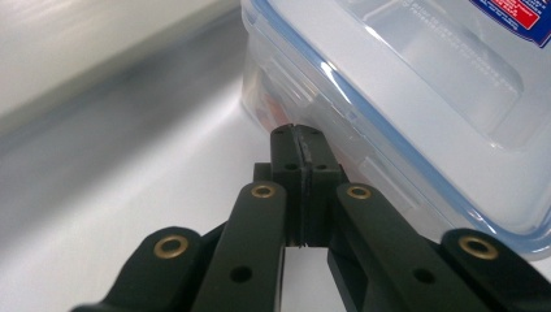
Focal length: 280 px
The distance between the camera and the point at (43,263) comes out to 107 mm.
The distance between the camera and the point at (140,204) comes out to 122 mm.
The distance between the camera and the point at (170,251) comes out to 61 mm.
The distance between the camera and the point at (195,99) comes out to 148 mm.
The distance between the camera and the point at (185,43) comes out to 161 mm.
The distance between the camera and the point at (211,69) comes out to 157 mm.
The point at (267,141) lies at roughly 145 mm from the camera.
